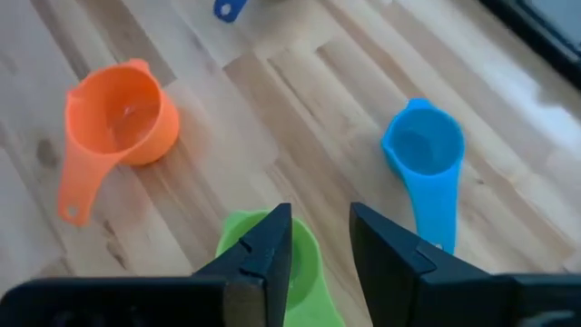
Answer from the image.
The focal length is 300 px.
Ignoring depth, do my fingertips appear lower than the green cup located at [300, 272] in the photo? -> No.
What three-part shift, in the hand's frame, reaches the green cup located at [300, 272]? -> 0.8 centimetres to the left, 10.2 centimetres down and 8.9 centimetres forward.
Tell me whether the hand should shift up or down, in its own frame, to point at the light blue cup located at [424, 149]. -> Down.
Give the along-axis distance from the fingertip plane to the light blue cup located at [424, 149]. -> 16.4 centimetres.
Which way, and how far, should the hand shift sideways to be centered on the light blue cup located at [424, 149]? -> 10.6 centimetres to the right.
